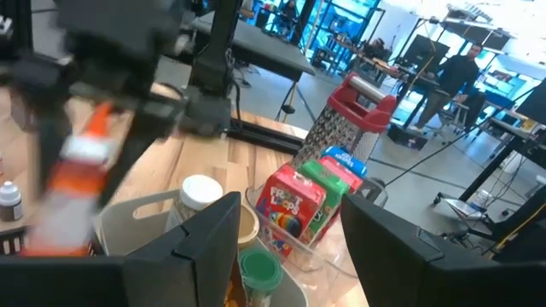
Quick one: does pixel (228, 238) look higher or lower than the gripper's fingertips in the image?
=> lower
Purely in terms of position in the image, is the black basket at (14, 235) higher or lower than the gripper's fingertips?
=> lower
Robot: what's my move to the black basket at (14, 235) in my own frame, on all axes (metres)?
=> 0.240 metres to the left, then 0.097 metres down, then 0.108 metres forward
